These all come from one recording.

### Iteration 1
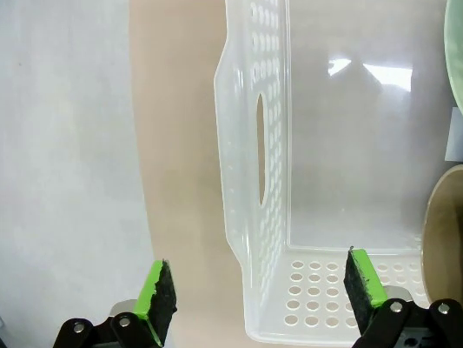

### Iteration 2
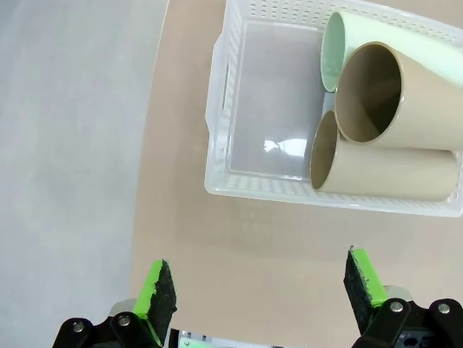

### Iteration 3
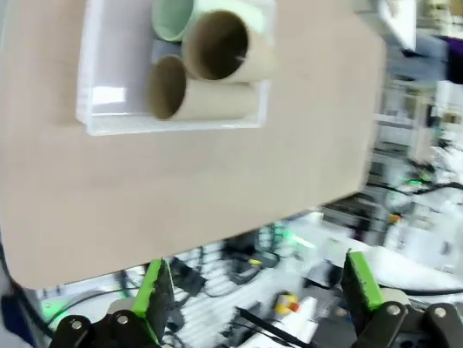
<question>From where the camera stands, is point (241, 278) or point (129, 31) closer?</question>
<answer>Point (129, 31) is nearer.</answer>
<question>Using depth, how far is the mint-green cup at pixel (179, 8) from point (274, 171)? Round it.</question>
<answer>About 41 centimetres apart.</answer>
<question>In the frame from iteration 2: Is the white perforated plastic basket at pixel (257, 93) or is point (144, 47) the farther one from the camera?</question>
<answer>point (144, 47)</answer>
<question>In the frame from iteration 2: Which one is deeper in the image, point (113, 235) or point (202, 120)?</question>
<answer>My answer is point (113, 235).</answer>
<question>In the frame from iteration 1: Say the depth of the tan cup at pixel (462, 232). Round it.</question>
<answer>Maybe 17 centimetres.</answer>
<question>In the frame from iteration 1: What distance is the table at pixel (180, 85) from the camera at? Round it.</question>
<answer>19 centimetres from the camera.</answer>
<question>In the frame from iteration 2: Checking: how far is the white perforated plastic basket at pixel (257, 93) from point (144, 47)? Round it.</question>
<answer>Somewhere around 99 centimetres.</answer>
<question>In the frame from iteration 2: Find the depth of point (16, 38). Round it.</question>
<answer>120 centimetres from the camera.</answer>
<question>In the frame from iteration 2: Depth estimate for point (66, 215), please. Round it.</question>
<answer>Point (66, 215) sits about 128 centimetres away.</answer>
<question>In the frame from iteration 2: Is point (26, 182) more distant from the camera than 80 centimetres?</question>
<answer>Yes</answer>
